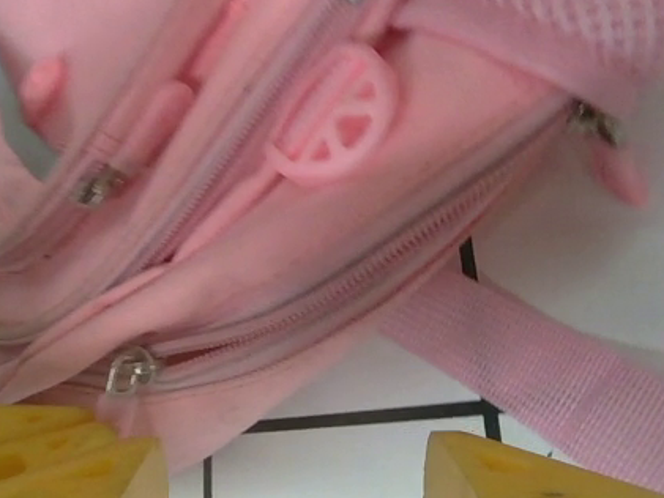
What's the depth of pixel column 71, row 396 in this frame?
[a] 0.169 m
[b] 0.358 m
a
Tell me the distance from the viewpoint to pixel column 100, row 459.
[a] 0.144 m
[b] 0.257 m
[c] 0.081 m
c
Could you estimate how far pixel column 338, row 449 is from the camera?
[a] 0.181 m
[b] 0.793 m
[c] 0.379 m
a
Please verify whether the lens is less than 0.1 m from pixel column 532, row 401.
[a] No
[b] Yes
a
